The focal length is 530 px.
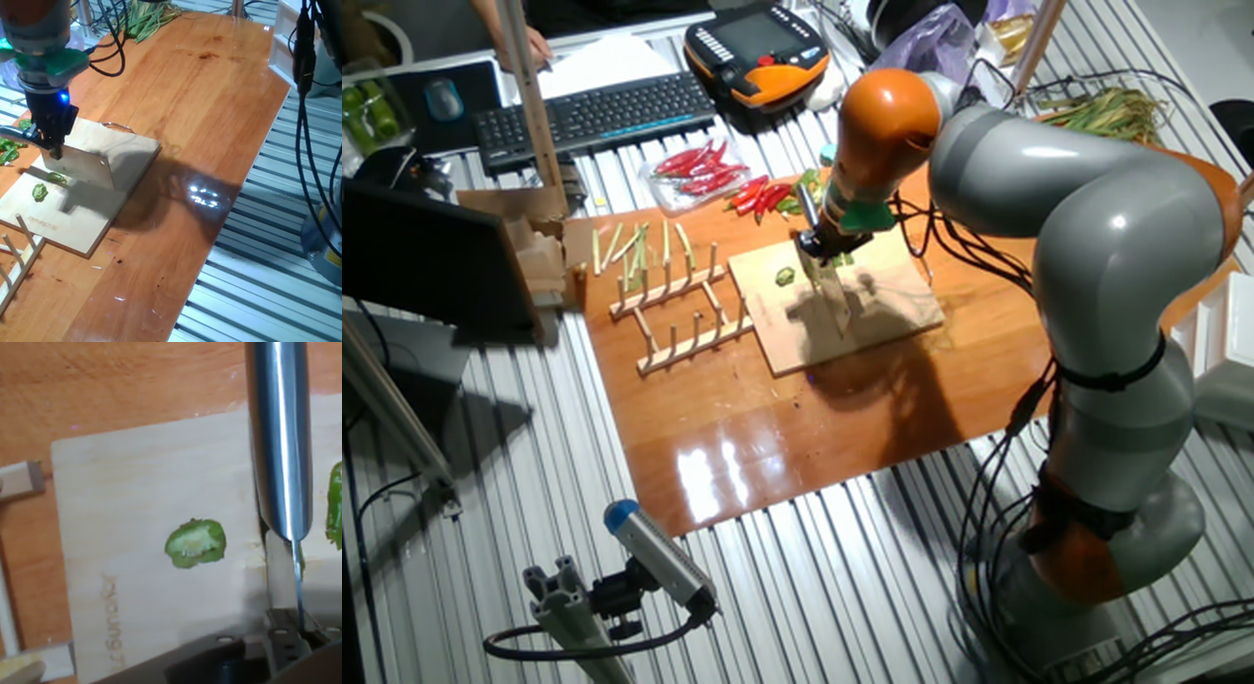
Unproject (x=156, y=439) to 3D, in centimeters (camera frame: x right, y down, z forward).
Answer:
(-0.9, -4.4, 31.9)

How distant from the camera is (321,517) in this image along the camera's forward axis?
30.0 centimetres

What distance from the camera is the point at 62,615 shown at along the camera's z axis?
0.35 metres

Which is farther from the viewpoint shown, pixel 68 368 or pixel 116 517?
pixel 68 368

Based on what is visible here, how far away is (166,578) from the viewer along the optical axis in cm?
31.7

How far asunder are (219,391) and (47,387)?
11.3cm

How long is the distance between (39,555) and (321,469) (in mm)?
187

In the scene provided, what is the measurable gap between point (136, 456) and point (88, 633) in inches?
4.38

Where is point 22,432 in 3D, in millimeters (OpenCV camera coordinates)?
(-97, -53, 353)

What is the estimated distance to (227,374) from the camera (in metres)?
0.33

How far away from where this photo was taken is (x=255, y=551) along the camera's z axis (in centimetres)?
30.7

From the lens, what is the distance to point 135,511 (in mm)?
321

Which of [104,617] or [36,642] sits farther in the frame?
[36,642]

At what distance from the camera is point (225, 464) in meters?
0.31

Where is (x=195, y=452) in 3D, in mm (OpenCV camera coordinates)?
(14, -36, 315)

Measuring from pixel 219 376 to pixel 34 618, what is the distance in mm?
196

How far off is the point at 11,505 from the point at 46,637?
0.09 metres

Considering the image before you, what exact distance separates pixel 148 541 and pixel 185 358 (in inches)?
4.65

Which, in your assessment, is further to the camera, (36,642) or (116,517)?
(36,642)

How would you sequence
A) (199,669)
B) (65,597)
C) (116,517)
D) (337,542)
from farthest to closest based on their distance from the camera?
(65,597), (116,517), (337,542), (199,669)

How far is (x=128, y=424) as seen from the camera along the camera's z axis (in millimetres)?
340

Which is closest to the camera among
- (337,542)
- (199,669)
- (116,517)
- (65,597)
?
(199,669)

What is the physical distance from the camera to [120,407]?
0.34 meters
